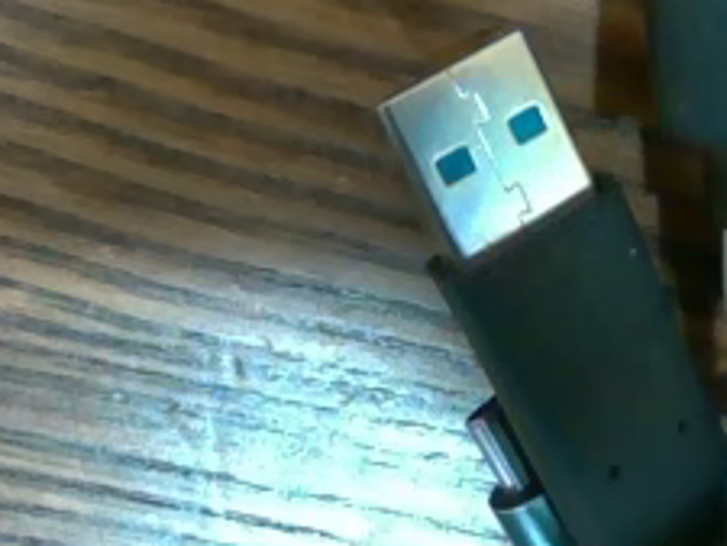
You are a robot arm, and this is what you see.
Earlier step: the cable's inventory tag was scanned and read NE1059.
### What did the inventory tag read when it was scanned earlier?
NE1059

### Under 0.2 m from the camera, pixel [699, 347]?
yes

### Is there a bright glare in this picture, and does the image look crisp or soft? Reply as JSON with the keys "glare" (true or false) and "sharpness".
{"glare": true, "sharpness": "soft"}

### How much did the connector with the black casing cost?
I can't tell its price from the photo.

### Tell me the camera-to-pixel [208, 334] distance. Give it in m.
0.089 m

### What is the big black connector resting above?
A striped, wood-look surface

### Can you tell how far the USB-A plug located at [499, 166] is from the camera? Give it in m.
0.076 m

